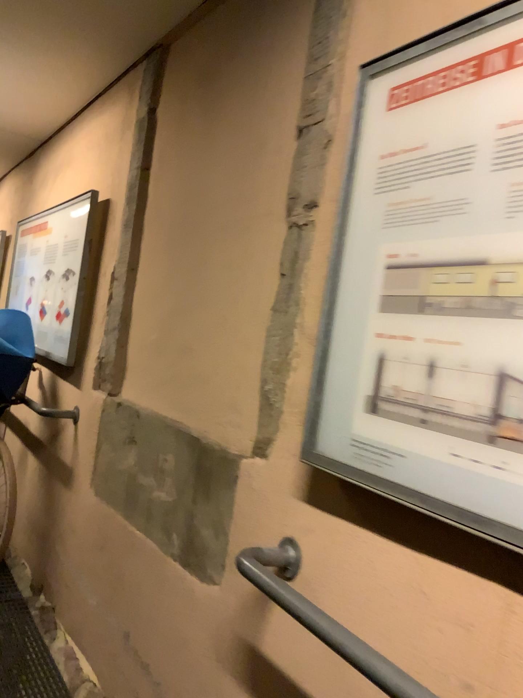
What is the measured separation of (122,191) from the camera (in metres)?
2.79

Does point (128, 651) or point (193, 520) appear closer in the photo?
point (193, 520)

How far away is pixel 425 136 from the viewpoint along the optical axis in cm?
112

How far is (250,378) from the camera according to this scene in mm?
1706

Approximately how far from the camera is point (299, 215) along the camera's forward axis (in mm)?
1568

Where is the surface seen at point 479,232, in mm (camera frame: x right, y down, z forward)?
(376, -188, 998)

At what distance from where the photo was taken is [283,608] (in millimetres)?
1110

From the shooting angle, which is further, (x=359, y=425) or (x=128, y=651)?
(x=128, y=651)

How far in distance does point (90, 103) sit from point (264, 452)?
8.76ft

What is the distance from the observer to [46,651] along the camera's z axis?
7.79ft

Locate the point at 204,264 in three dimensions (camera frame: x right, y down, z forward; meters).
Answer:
(-0.20, -0.28, 2.10)

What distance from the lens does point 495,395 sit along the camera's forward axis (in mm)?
934

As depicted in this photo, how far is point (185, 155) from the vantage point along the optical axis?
2350mm

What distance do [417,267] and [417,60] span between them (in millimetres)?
421

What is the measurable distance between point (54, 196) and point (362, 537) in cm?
347

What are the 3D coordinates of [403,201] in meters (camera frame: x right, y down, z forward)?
(0.28, -0.28, 1.15)

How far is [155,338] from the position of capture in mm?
2385

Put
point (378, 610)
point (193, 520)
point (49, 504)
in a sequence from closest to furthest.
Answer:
point (378, 610) < point (193, 520) < point (49, 504)

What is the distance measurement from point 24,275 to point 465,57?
384 centimetres

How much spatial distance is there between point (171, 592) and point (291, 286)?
1.05 m

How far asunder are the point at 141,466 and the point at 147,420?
0.58 feet

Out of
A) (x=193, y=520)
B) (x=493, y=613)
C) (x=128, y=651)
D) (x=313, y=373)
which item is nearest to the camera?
(x=493, y=613)

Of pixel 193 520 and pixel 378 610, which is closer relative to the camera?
pixel 378 610
